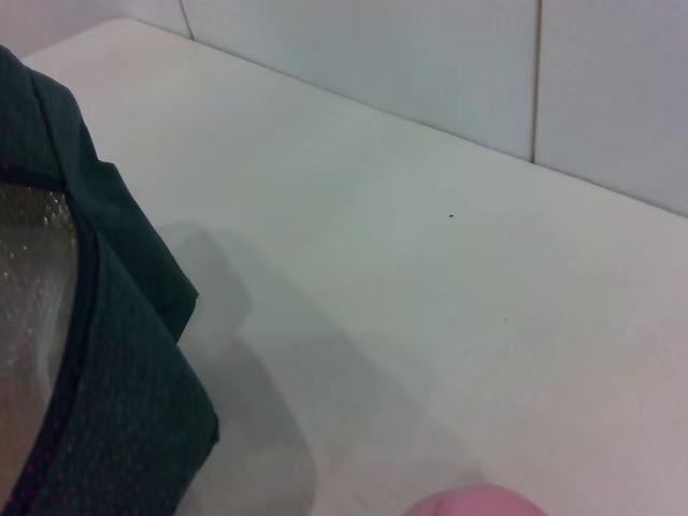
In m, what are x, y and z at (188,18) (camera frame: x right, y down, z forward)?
(-0.147, -0.219, 0.594)

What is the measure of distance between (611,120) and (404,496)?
0.740 feet

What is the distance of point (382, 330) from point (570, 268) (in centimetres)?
10.6

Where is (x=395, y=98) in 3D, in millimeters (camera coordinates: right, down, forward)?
(31, -115, 462)

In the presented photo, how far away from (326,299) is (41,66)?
0.473 meters

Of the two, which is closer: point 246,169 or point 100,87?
point 246,169

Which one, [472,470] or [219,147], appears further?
[219,147]

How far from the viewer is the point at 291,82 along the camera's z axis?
53.7 cm

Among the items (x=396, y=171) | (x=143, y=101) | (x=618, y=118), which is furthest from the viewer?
(x=143, y=101)

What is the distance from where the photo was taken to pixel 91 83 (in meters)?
0.607

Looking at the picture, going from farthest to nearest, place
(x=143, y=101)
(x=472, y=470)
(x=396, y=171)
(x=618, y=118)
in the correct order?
(x=143, y=101) → (x=396, y=171) → (x=618, y=118) → (x=472, y=470)

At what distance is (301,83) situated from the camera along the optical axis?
1.746ft

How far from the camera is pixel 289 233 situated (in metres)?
0.399

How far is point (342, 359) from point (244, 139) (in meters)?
0.232

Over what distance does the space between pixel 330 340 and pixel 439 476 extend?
0.092 metres

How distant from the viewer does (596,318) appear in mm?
319

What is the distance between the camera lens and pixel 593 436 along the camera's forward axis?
0.896 feet

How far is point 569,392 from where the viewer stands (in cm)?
29.0

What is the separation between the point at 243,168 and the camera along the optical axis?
18.14 inches

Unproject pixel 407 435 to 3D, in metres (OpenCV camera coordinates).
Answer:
(0.025, 0.076, 0.283)

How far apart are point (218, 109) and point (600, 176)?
30.1 cm

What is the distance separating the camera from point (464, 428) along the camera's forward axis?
28.3 cm

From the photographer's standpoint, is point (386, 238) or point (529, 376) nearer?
point (529, 376)
